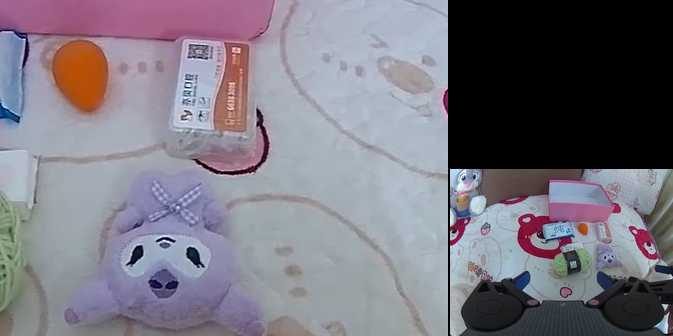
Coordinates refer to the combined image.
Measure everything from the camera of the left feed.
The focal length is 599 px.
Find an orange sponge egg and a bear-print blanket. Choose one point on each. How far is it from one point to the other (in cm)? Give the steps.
Orange sponge egg: pixel (81, 73), depth ≈ 40.5 cm
Bear-print blanket: pixel (326, 196), depth ≈ 38.7 cm
Difference across the image ≈ 18.7 cm
Depth difference = 40.5 - 38.7 = 1.8 cm
Distance = √(difference across the image² + depth difference²) = √(18.7² + 1.8²) = 18.8 cm
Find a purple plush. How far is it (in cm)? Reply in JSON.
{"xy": [165, 257], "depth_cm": 32.7}
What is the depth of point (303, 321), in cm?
34.4
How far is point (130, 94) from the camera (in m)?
0.43
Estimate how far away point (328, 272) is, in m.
0.36
